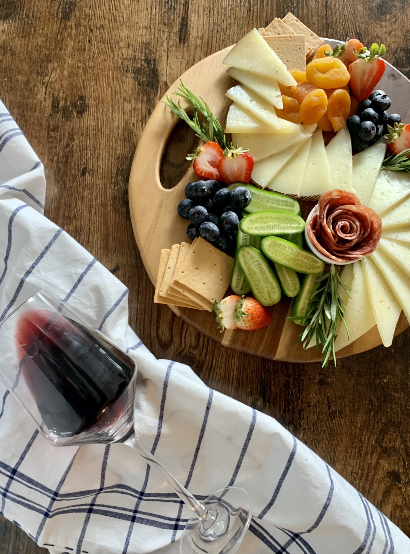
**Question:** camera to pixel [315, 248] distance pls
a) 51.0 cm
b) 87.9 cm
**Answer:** a) 51.0 cm

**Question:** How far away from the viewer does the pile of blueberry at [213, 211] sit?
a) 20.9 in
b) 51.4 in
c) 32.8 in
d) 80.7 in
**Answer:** a) 20.9 in

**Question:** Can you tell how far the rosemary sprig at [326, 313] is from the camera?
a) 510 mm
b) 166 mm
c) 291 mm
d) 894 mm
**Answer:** a) 510 mm

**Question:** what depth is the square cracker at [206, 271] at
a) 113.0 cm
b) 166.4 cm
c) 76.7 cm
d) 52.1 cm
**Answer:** d) 52.1 cm

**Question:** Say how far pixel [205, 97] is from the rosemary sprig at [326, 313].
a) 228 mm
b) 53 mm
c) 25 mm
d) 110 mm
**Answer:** a) 228 mm

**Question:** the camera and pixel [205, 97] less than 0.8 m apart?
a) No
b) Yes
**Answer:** b) Yes

